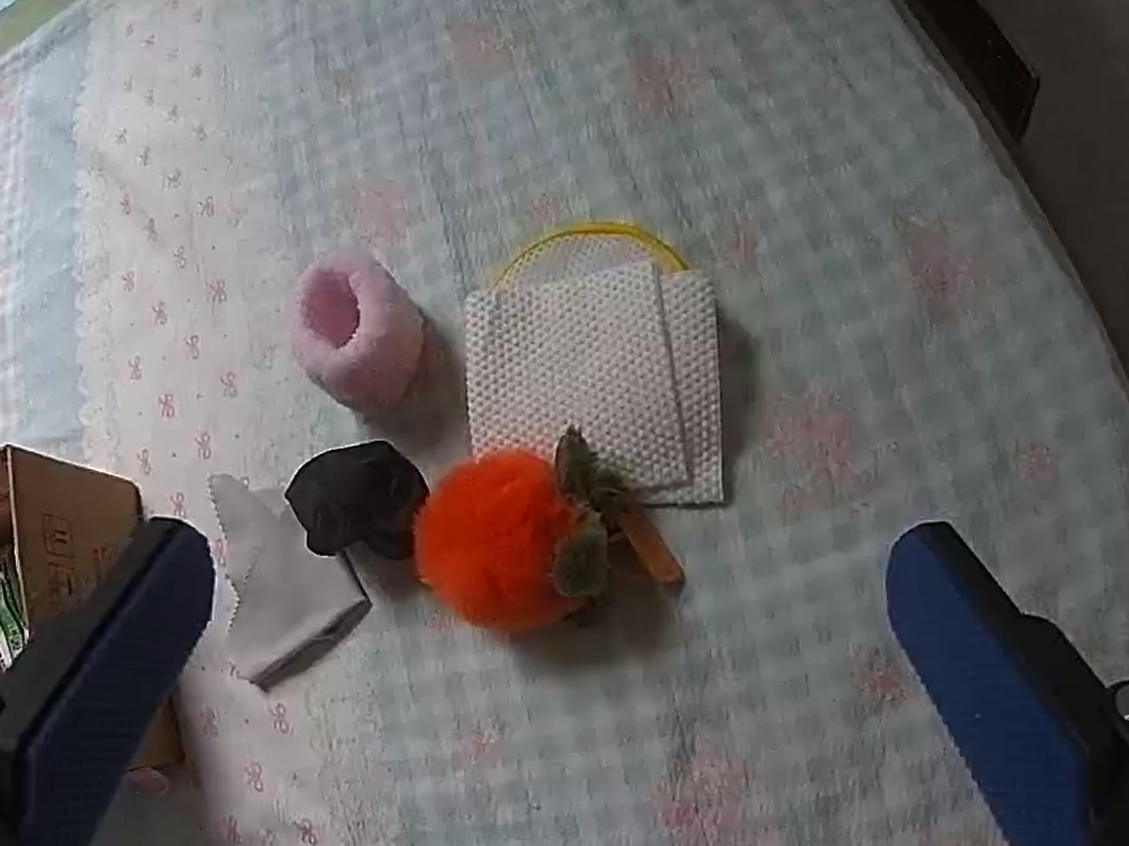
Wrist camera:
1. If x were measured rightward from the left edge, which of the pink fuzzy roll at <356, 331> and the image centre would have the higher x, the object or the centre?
the centre
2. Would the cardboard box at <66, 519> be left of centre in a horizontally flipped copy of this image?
no
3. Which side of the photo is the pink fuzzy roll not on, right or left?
right
